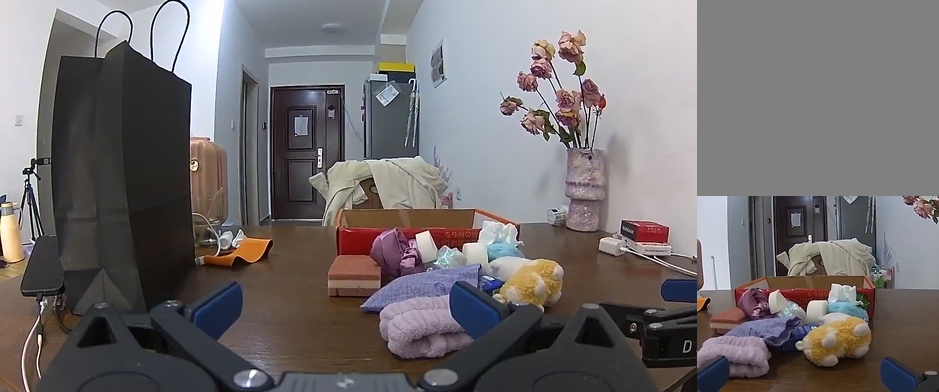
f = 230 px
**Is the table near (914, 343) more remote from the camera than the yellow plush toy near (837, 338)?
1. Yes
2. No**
1

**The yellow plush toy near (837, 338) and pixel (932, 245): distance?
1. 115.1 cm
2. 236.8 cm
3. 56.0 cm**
1

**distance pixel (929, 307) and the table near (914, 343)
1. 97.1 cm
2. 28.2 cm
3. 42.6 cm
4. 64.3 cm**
2

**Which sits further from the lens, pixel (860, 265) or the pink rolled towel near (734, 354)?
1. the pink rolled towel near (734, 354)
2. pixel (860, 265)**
2

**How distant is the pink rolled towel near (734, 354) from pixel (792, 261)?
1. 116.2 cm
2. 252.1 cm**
1

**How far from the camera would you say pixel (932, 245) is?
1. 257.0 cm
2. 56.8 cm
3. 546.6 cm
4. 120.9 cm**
4

